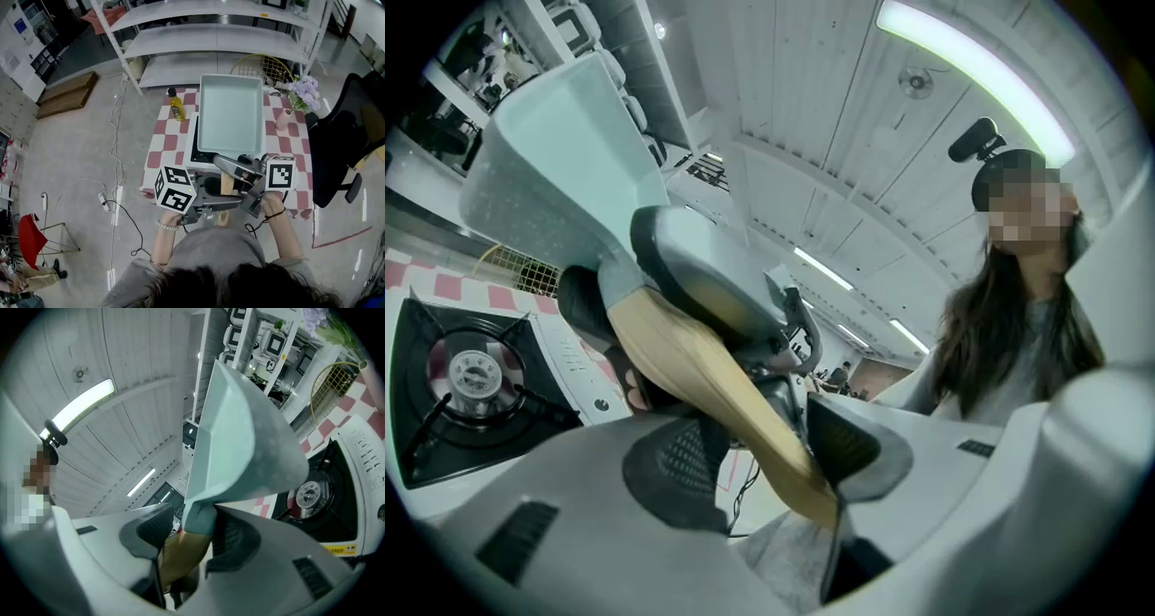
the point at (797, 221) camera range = 3.1 m
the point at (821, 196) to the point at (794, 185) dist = 0.5 m
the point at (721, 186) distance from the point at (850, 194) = 3.9 m
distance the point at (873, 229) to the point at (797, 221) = 1.4 m
